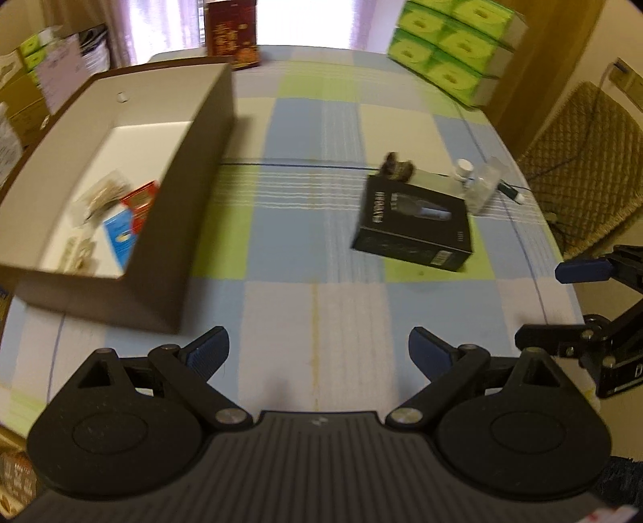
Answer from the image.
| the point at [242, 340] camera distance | 267mm |
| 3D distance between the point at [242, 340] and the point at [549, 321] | 378mm |
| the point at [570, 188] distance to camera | 657mm |
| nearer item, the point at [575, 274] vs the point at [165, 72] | the point at [575, 274] |
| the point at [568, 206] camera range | 671mm |
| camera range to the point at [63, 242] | 294mm |
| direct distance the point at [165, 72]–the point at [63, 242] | 281mm |
